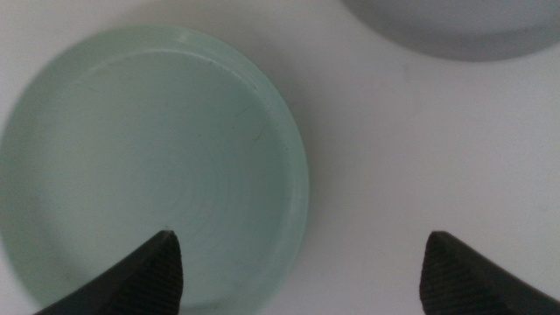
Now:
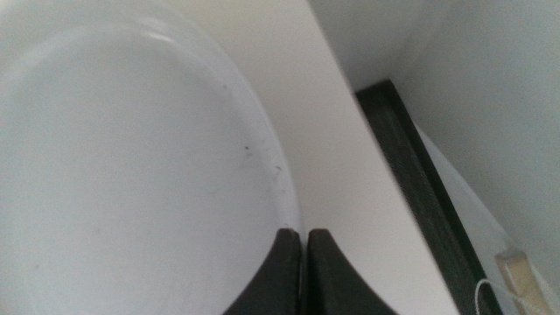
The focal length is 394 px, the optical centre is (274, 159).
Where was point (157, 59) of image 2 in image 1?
out of view
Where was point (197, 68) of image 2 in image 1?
out of view
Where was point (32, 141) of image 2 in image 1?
out of view
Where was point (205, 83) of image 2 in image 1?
out of view
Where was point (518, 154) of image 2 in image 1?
out of view
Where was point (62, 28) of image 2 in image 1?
out of view
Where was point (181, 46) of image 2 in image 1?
out of view
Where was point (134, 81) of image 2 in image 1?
out of view
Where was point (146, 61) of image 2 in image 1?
out of view
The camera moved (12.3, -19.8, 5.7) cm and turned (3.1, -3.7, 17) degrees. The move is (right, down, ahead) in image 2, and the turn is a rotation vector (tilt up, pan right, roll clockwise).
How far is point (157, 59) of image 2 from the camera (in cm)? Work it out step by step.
Match in image 1: out of view, so can't triangulate
Depth ≈ 16.8 cm
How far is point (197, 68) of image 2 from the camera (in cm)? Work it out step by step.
Match in image 1: out of view, so can't triangulate
Depth ≈ 16.3 cm
